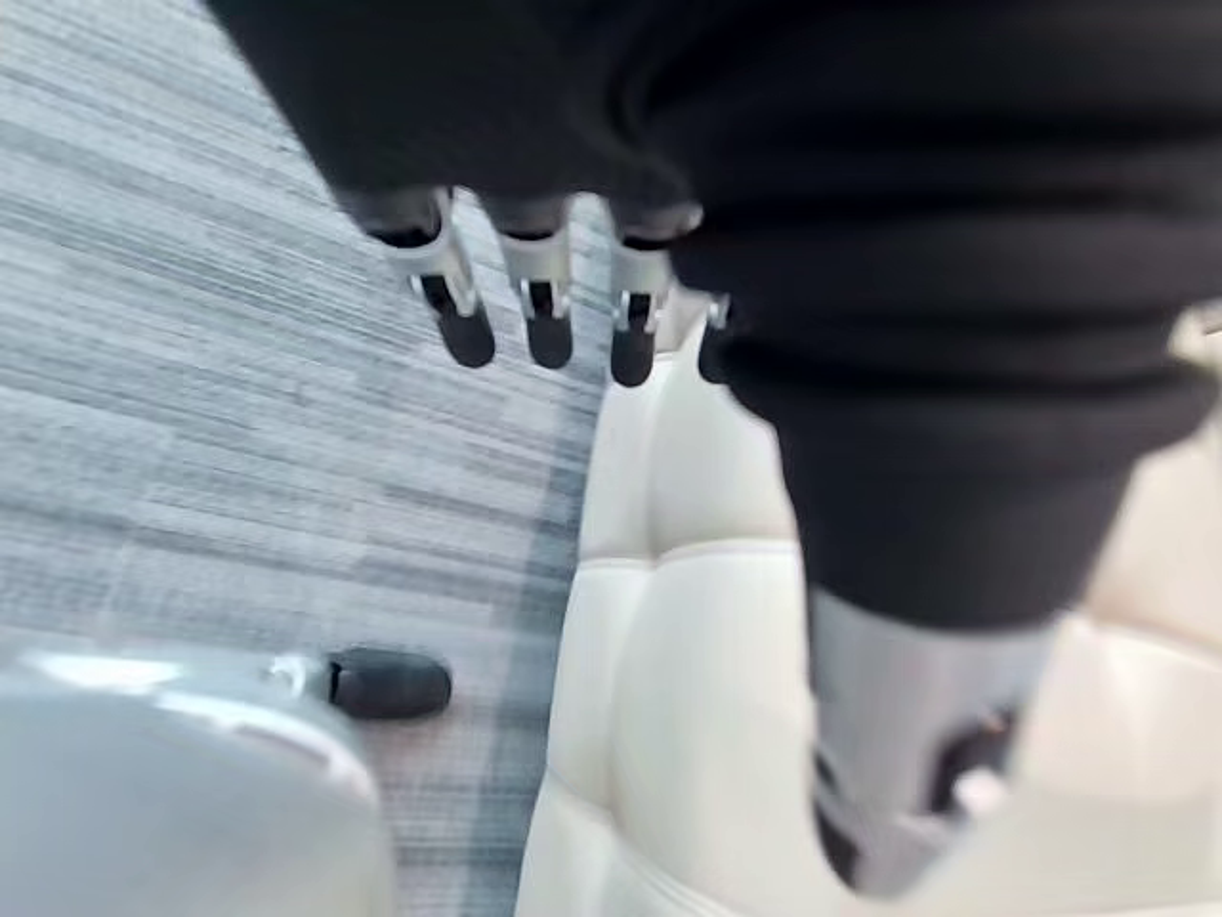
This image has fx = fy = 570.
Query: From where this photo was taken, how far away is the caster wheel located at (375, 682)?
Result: 48.1 centimetres or so.
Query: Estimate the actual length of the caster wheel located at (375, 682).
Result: 9.9 centimetres.
